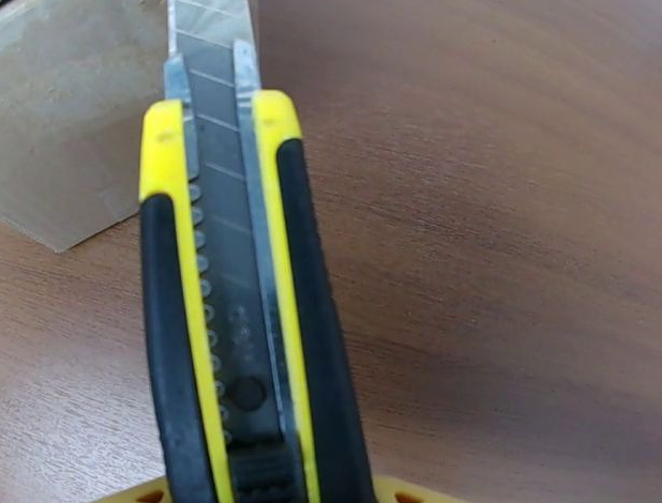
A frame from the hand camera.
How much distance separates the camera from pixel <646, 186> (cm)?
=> Around 27.4cm.
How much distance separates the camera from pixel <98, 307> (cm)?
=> Around 21.8cm.
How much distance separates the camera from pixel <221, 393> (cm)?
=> Around 6.6cm.
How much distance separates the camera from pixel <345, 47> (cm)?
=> Around 26.7cm.
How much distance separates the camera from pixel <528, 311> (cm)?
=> Around 24.1cm.
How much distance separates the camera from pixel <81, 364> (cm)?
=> Around 21.0cm.
